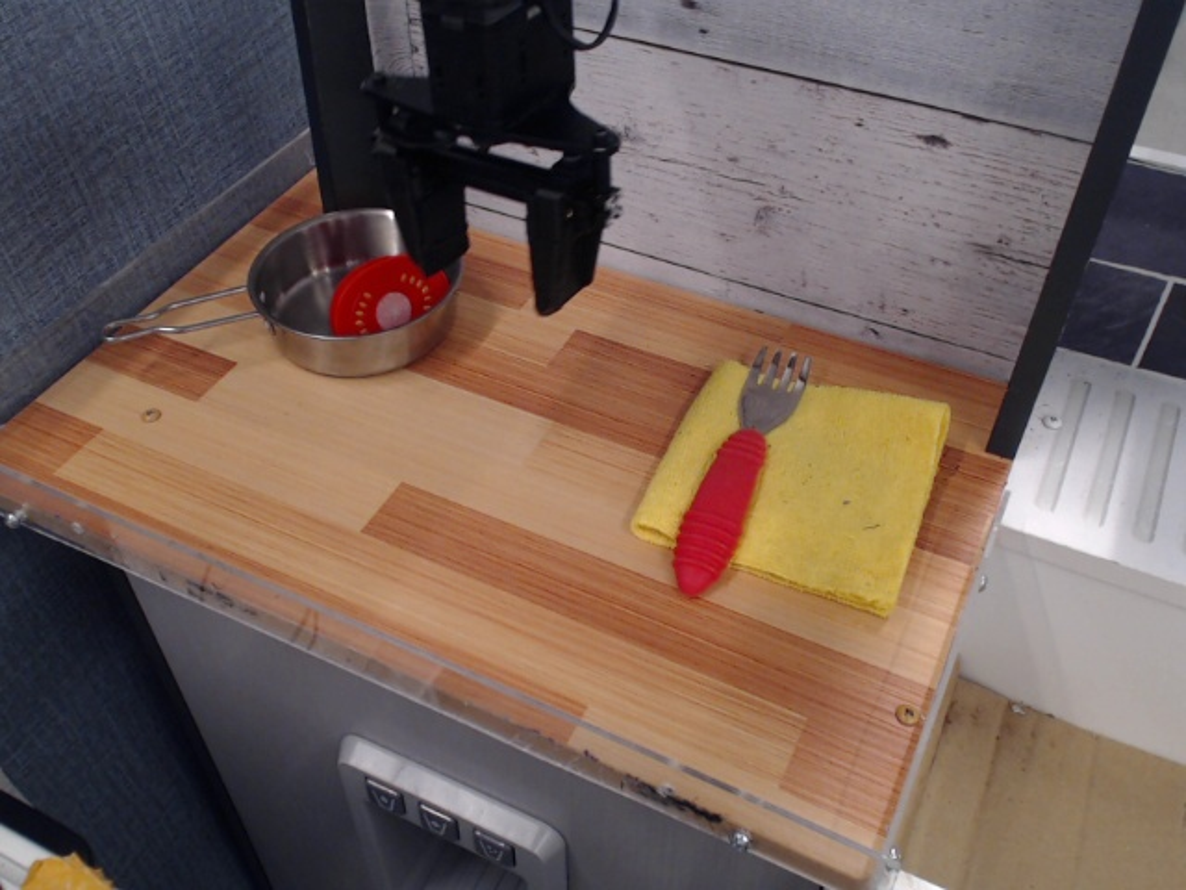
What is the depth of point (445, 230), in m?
0.425
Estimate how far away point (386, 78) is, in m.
0.394
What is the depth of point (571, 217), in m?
0.370
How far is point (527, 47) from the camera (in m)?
0.359
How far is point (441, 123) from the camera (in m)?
0.372
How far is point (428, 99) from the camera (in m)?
0.382
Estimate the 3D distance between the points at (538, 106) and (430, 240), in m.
0.071
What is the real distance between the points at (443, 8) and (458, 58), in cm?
2.1
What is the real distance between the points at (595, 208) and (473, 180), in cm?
5.0
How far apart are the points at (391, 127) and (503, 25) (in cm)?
6.9
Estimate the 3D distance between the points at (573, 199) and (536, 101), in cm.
3.7
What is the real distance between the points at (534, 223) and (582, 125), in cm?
3.5
